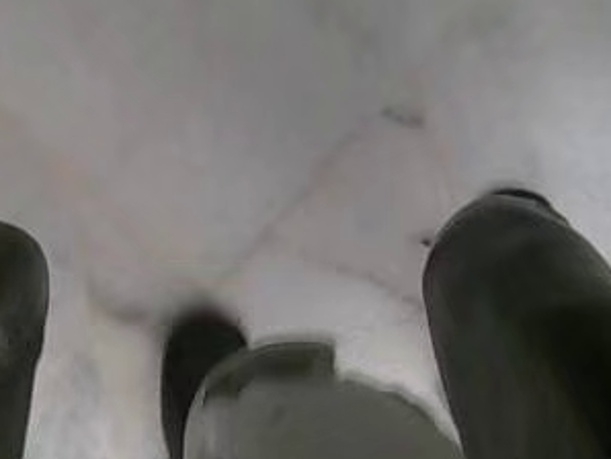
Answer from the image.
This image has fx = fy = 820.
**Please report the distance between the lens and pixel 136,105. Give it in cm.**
58

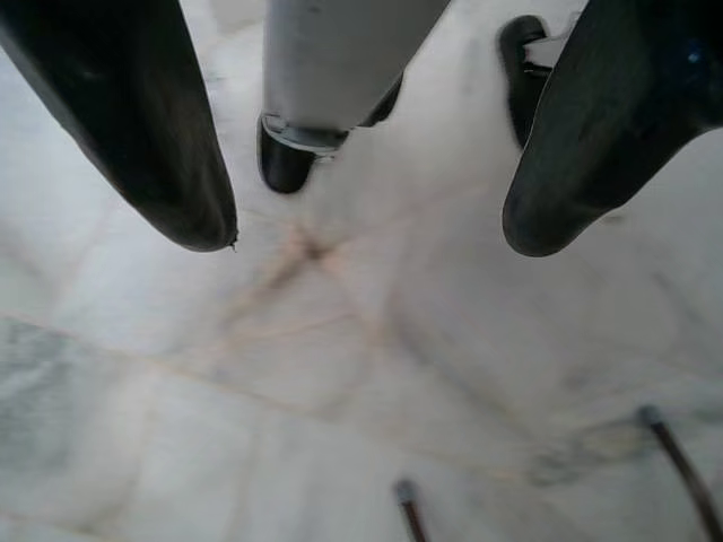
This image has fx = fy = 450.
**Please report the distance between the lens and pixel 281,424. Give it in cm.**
61

